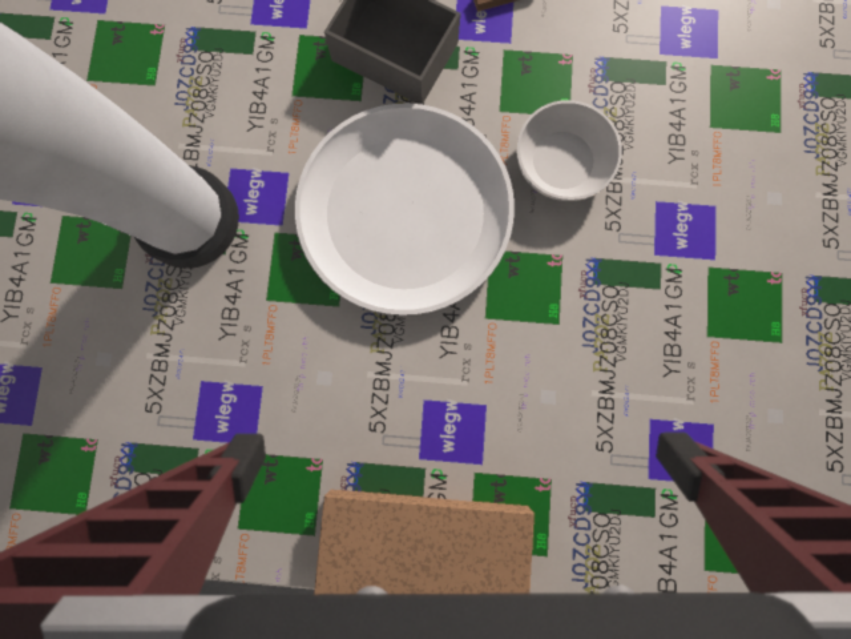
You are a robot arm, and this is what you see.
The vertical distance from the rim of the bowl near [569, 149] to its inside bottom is 0.022 m.
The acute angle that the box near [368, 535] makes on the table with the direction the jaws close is 5°.
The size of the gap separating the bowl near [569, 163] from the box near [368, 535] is 0.261 m.
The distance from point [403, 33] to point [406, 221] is 0.183 m.
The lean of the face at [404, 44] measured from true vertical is 90°.
